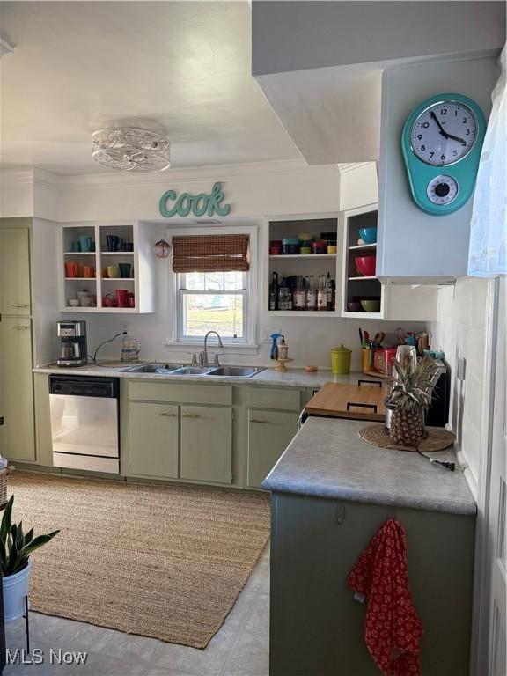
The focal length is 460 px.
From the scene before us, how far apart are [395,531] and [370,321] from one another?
8.22 feet

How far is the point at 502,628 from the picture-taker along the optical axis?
1163 millimetres

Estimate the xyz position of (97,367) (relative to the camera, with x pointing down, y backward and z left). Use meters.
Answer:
(0.25, -3.93, 1.32)

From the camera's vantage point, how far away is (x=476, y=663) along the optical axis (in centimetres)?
135

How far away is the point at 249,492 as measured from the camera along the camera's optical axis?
353cm

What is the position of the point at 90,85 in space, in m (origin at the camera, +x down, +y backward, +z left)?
(-1.25, -2.31, 0.81)

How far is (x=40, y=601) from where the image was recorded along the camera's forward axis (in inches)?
89.7

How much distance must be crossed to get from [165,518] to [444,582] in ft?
7.08

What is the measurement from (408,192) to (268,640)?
6.30ft

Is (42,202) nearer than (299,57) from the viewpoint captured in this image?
No

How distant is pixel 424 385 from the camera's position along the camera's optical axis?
1.87 m

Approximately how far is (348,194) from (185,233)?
153cm

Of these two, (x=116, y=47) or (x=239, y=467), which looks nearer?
(x=116, y=47)

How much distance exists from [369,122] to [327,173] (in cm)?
179

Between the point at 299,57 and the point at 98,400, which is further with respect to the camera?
the point at 98,400

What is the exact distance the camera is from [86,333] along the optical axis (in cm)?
438

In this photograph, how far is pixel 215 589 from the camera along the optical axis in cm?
238

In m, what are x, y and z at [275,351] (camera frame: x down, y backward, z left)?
(0.11, -3.91, -0.18)

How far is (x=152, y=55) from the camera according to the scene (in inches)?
78.9

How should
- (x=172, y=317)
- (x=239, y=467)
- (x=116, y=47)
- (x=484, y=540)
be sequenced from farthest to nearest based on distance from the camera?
(x=172, y=317) → (x=239, y=467) → (x=116, y=47) → (x=484, y=540)

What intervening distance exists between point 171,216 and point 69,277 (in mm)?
1122

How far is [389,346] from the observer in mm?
3664

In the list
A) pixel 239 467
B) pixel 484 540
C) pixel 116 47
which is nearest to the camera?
pixel 484 540
